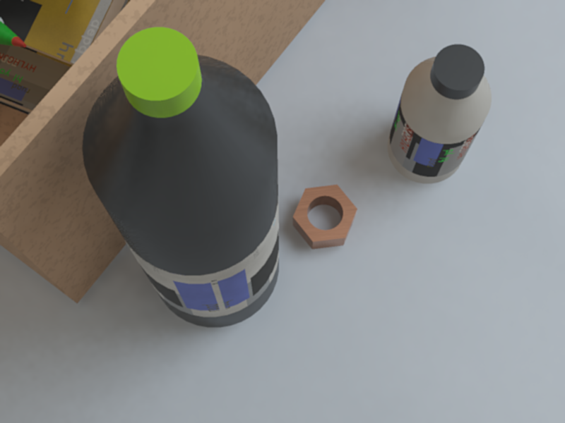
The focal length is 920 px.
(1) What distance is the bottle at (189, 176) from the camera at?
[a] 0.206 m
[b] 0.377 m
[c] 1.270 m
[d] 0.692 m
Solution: [b] 0.377 m
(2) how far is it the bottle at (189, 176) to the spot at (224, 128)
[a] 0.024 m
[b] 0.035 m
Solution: [a] 0.024 m
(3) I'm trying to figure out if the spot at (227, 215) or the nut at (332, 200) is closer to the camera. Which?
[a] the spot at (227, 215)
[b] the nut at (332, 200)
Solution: [a] the spot at (227, 215)
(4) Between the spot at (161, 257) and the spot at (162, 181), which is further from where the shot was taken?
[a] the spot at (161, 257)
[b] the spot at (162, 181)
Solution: [a] the spot at (161, 257)
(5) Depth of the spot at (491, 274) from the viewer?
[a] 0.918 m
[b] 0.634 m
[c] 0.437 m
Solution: [b] 0.634 m
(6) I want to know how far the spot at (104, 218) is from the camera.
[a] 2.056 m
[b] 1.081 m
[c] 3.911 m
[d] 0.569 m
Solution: [d] 0.569 m
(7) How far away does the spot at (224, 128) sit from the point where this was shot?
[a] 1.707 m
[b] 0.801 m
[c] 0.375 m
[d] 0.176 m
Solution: [c] 0.375 m
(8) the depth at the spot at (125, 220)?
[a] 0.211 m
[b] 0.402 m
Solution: [b] 0.402 m
